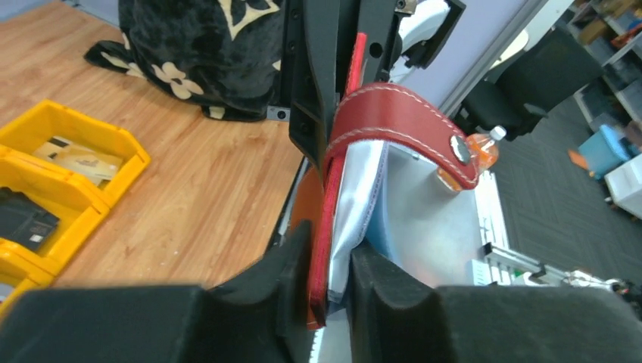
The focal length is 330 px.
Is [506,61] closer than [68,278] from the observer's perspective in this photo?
No

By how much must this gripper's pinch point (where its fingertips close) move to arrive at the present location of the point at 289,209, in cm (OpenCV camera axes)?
(-7.7, 3.2, 53.9)

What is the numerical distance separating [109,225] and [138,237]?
0.05 m

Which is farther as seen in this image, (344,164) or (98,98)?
(98,98)

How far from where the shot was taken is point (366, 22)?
175 millimetres

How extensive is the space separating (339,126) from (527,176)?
332.5cm

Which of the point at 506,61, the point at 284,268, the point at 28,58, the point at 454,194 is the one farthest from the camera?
the point at 506,61

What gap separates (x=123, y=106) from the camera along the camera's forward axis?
0.68 metres

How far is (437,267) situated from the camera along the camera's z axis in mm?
739

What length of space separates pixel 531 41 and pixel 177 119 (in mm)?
3245

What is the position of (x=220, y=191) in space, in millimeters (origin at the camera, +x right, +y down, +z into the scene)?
(-210, 13, 646)

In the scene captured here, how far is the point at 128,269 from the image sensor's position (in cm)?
50.4

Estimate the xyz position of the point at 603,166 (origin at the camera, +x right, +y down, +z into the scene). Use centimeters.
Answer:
(290.0, -19.1, 338.0)

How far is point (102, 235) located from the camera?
517mm

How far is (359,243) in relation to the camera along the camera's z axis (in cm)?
10.9

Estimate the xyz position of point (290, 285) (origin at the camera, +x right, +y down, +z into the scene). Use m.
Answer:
(-0.008, 0.023, 0.076)

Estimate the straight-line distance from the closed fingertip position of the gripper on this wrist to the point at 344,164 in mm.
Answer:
46

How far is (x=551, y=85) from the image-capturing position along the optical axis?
2.22m

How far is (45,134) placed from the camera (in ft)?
1.82

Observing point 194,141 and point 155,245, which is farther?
point 194,141

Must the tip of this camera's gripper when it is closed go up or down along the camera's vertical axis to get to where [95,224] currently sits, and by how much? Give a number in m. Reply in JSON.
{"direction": "down", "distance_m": 0.043}

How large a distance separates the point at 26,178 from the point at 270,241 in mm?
389

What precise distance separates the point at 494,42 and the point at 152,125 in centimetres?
76.6

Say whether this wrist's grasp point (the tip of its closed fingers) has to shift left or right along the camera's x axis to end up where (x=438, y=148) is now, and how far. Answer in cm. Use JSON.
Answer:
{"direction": "right", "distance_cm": 3.5}

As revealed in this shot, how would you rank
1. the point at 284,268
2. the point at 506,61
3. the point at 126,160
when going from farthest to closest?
the point at 506,61 → the point at 126,160 → the point at 284,268

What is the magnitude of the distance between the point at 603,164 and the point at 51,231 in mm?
4415

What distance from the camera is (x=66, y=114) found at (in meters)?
0.54
